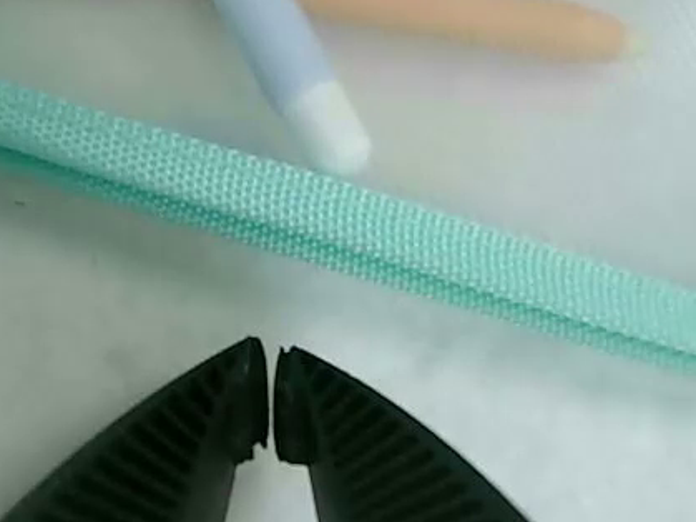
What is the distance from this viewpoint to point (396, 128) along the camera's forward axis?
0.546 ft

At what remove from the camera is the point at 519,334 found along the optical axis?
16.4 centimetres

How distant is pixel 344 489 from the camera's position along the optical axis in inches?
3.82

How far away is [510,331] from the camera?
16.4 centimetres

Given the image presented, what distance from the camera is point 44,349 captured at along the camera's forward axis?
0.498 ft

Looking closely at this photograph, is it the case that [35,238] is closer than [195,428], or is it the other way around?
[195,428]

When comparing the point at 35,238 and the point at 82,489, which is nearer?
the point at 82,489

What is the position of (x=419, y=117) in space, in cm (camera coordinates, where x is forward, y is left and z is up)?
(16.8, -1.6, 3.2)

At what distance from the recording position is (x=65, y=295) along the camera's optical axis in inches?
6.03

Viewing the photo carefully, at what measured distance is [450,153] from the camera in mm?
168

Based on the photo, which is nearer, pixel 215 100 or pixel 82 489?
pixel 82 489

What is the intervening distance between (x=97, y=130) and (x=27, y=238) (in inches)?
1.55

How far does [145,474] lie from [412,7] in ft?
0.375

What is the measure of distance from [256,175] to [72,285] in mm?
52

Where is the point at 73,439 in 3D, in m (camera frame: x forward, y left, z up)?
(0.151, 0.056, -0.036)

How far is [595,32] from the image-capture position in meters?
0.168

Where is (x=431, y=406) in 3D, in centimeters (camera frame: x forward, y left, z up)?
(16.0, -1.8, -3.1)

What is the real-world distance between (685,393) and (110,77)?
14.3 centimetres

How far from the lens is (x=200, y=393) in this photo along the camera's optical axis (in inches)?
4.72
